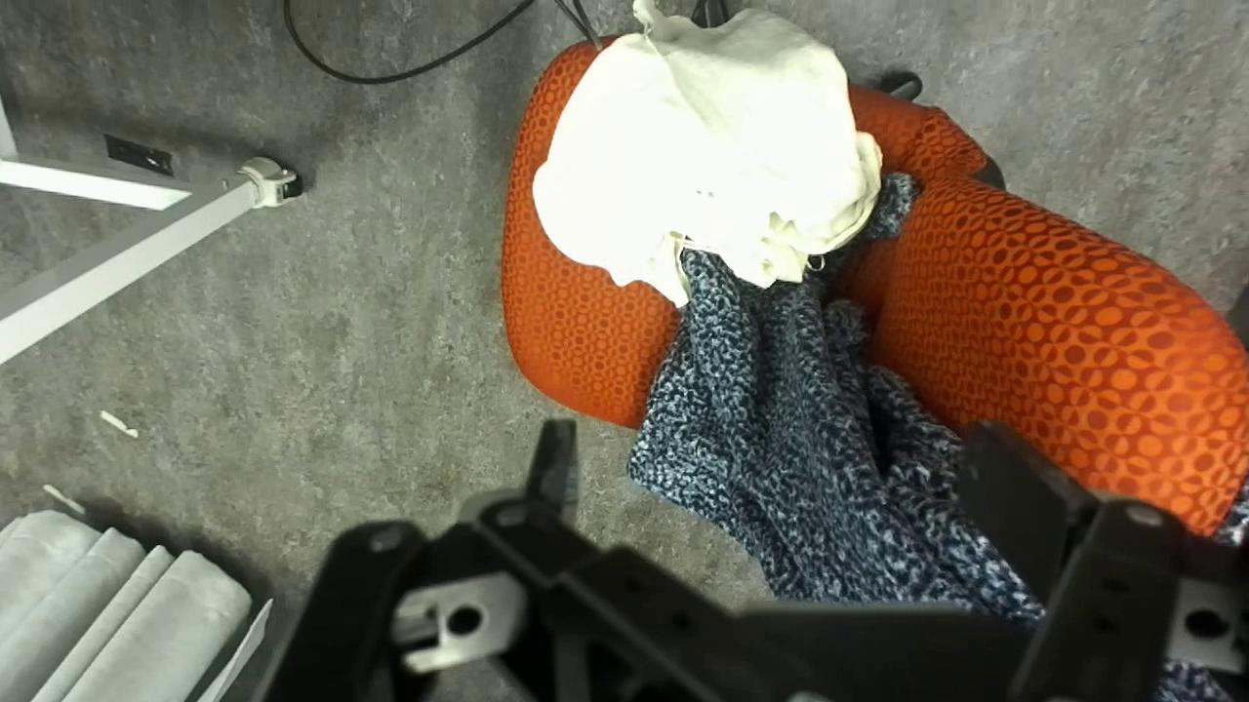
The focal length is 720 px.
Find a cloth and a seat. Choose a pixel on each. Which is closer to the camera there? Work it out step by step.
Cloth: pixel (713, 159), depth: about 71.8 cm
Seat: pixel (1042, 334), depth: about 46.6 cm
Comparison: 46.6 < 71.8
Answer: seat
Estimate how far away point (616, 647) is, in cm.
8.6
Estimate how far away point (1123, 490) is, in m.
0.438
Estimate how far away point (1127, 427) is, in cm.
42.8
